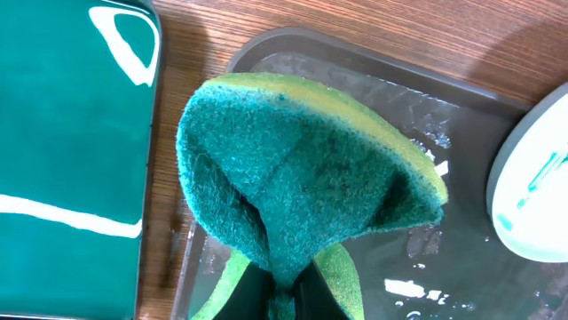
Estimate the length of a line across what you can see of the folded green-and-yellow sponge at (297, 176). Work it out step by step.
Actual size ≈ 5.4 cm
Endpoints: (193, 96), (368, 232)
Apparent size = √((368 − 193)² + (232 − 96)²) = 222 px
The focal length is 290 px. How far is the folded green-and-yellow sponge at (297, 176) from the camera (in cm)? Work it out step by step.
Depth = focal length × actual size ÷ apparent size = 290 × 5.4 ÷ 222 = 7.1 cm
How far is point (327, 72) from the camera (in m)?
0.208
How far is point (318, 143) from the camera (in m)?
0.066
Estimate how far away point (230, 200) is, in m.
0.074
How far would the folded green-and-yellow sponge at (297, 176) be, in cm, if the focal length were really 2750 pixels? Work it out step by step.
Depth = focal length × actual size ÷ apparent size = 2750 × 5.4 ÷ 222 = 66.9 cm
